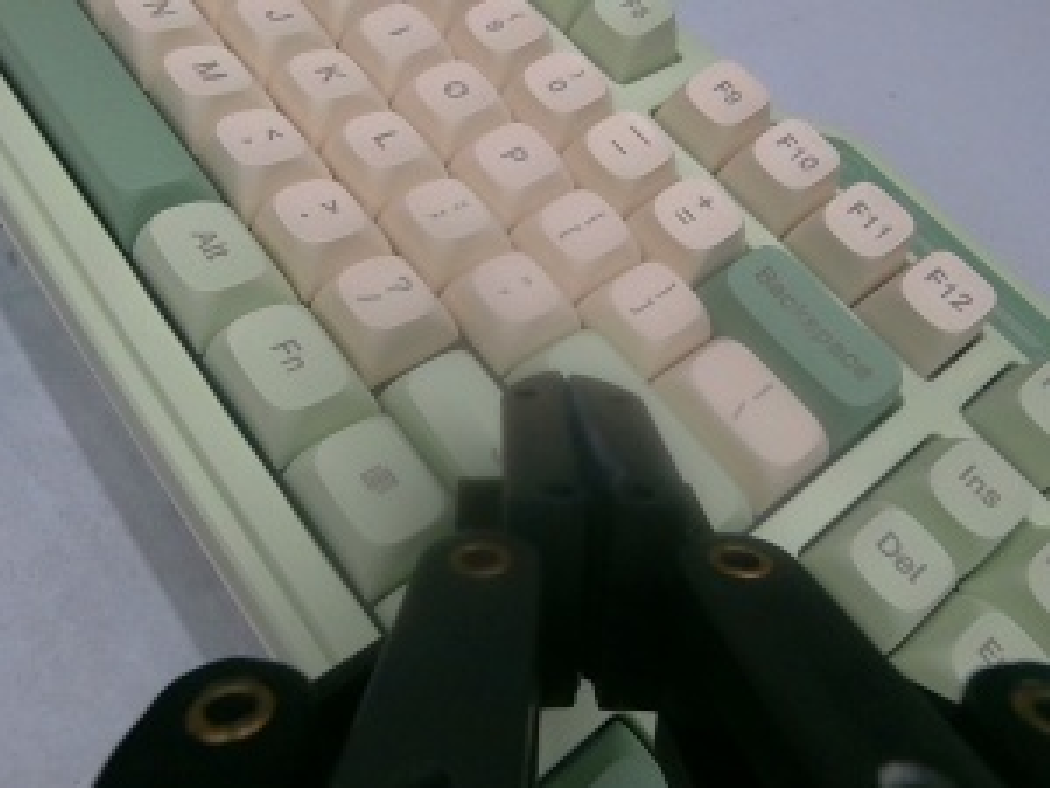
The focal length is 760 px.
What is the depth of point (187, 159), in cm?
12.7
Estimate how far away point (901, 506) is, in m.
0.118
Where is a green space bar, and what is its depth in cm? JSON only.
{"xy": [134, 169], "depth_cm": 12.2}
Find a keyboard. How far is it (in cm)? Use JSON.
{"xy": [362, 208], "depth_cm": 13.2}
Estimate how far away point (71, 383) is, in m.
0.131
